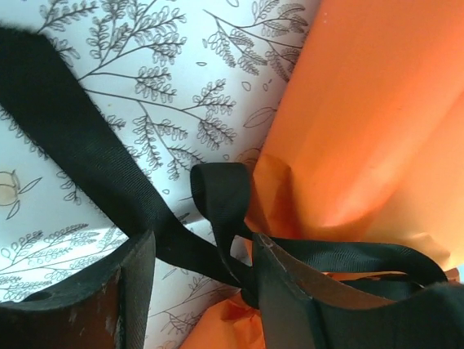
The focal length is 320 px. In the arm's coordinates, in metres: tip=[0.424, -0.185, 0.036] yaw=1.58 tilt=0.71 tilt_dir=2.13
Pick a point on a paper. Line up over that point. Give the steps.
Paper: at (185, 77)
Going straight down, the gripper lands at: (176, 215)
Error right in the image: about 0.007 m
Error up in the image: about 0.068 m
Image right, in the arm's axes = (cos(yaw), sin(yaw)) = (cos(1.58), sin(1.58)) = (-0.009, 1.000)
Image up, in the arm's axes = (-sin(yaw), cos(yaw)) = (-1.000, -0.009)
Move = error right * image right + error up * image up = 0.007 * (-0.009, 1.000) + 0.068 * (-1.000, -0.009) = (-0.068, 0.006) m
New position = tip + move = (0.424, -0.185) + (-0.068, 0.006) = (0.356, -0.179) m
Length of the move = sqrt((-0.068)^2 + 0.006^2) = 0.068 m
Already lined up (within 0.02 m)? 0.068 >= 0.02, so no
